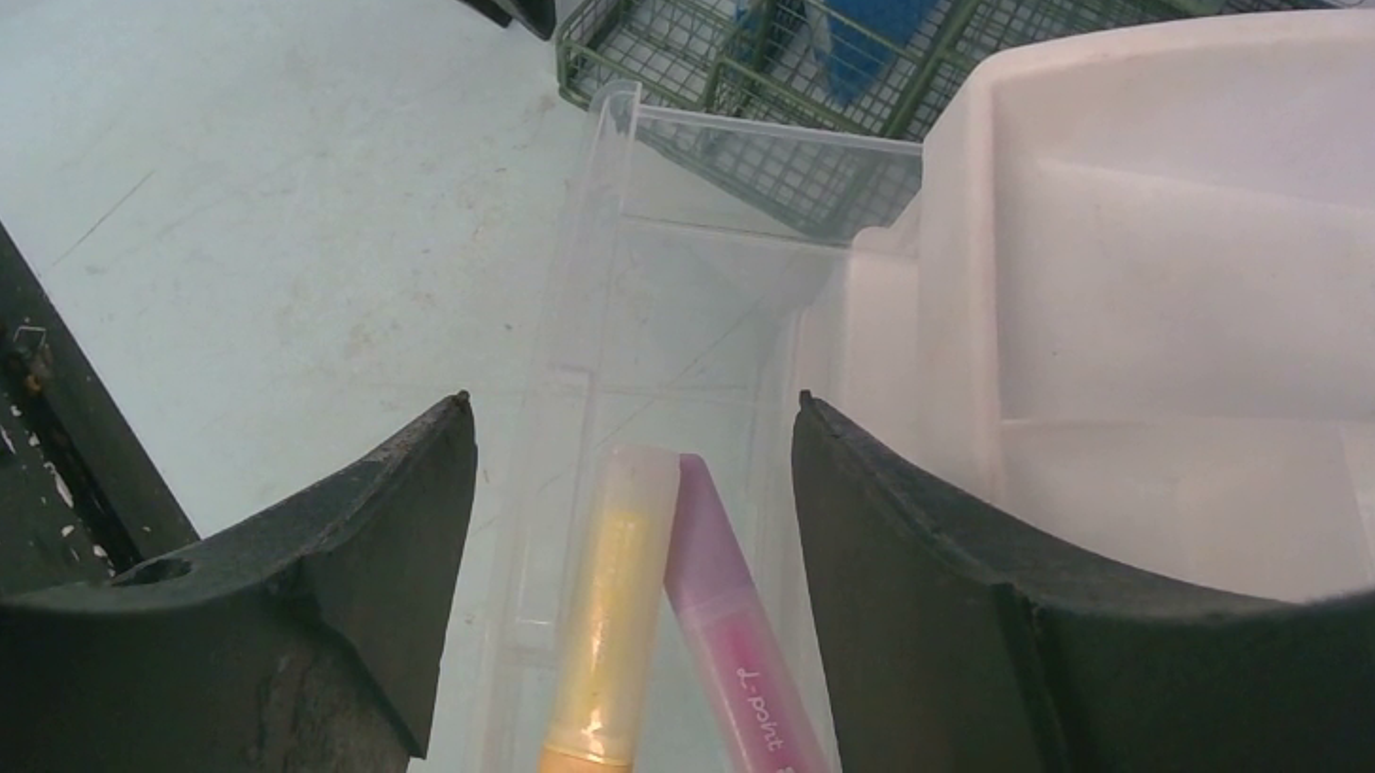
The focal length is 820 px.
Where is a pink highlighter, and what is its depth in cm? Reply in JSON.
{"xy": [741, 622], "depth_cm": 21.5}
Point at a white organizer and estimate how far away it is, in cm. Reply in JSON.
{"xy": [1156, 242], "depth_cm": 21.9}
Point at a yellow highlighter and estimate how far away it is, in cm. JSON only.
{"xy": [607, 603], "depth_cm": 19.7}
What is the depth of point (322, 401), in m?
0.387
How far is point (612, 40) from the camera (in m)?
0.488
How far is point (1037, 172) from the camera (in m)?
0.220
